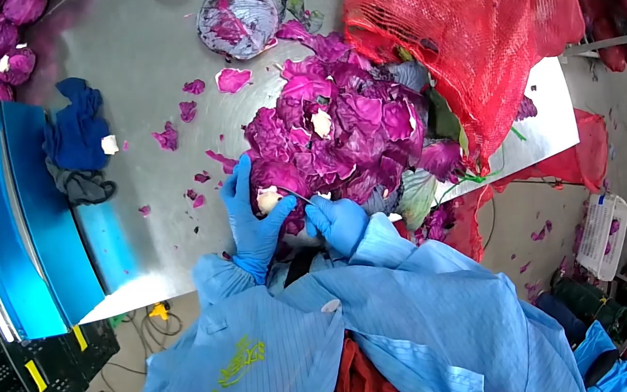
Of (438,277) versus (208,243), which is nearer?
(438,277)

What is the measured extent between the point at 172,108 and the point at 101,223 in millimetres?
285

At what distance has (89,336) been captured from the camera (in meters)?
0.82

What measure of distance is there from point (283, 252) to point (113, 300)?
39.1 centimetres

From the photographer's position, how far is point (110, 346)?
2.975ft

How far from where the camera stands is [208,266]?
1.296ft

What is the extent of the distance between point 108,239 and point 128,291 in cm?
12.0

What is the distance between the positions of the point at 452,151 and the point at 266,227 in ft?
1.17

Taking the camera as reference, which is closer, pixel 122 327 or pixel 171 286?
pixel 171 286

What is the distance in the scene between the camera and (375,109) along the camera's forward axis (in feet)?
1.52

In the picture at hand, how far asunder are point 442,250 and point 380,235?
10.4 centimetres

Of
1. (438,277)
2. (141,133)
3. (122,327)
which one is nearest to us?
(438,277)

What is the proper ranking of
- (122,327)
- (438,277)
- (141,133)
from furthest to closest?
(122,327)
(141,133)
(438,277)

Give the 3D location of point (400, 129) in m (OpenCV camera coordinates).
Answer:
(0.144, -0.109, 0.466)

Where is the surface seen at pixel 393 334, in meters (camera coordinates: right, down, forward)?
(0.070, 0.110, 0.217)

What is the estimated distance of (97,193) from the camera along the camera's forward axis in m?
0.48

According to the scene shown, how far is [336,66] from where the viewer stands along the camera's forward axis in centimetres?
50.8

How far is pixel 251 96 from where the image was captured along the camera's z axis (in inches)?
20.13

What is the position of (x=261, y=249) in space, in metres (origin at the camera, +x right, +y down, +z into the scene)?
(-0.073, 0.075, 0.407)

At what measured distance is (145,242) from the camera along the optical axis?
51.1 centimetres

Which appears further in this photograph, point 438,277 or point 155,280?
point 155,280

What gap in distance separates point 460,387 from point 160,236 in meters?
0.54

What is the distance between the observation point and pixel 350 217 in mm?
404
